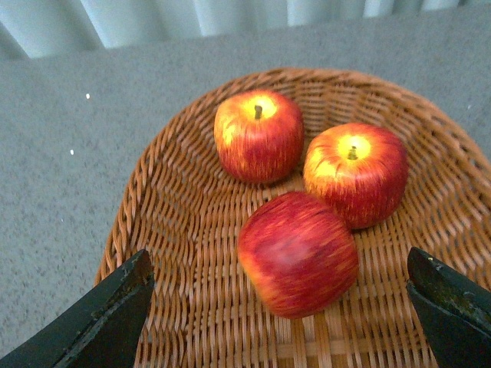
Edge to edge, how wide is the apple at pixel column 297, row 252, in cm? Reply in plain English.
The real width of the apple at pixel column 297, row 252 is roughly 6.0 cm.

Out of the wicker basket at pixel column 182, row 211 and the apple at pixel column 297, row 252, which is closer in? Reply in plain English.
Measured from the camera, the closer of the wicker basket at pixel column 182, row 211 and the apple at pixel column 297, row 252 is the apple.

